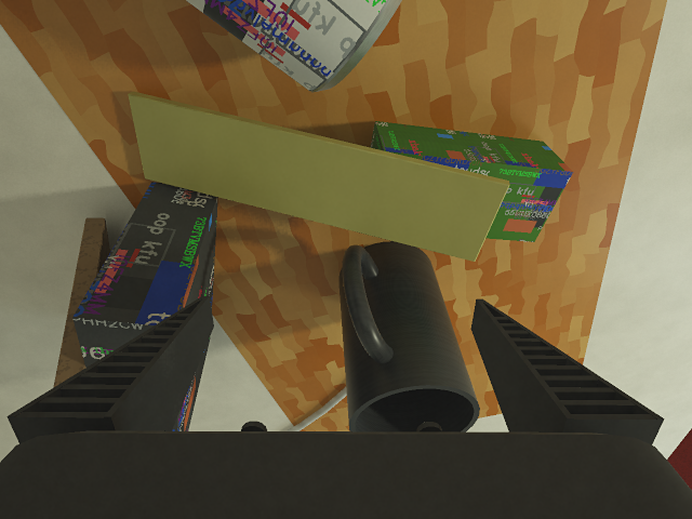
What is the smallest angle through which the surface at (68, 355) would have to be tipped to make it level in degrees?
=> 90
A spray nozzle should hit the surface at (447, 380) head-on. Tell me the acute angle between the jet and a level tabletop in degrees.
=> 0
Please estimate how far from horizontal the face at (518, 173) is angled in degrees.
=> 0
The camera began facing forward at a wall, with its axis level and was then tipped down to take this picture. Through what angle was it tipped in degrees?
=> 49
